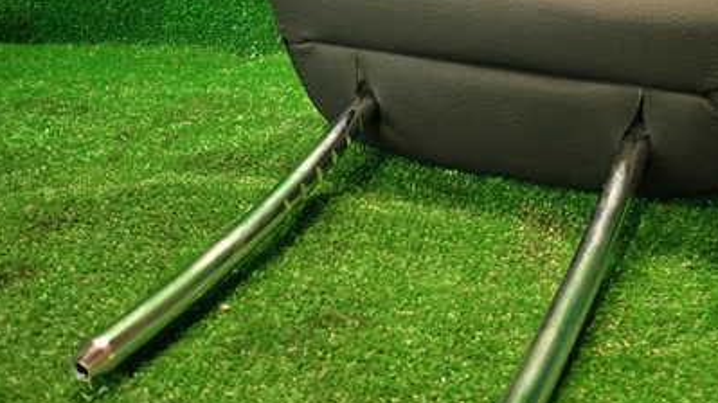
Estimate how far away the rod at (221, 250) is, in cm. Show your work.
Opposite edges: (78, 380), (375, 108)
Physical size ~ 17.9 cm
Size in pixels = sqrt((375 - 78)**2 + (380 - 108)**2) = 403 px
Focal length ~ 780 px
Depth = focal length * physical size / size in pixels = 780 * 17.9 / 403 = 34.6 cm
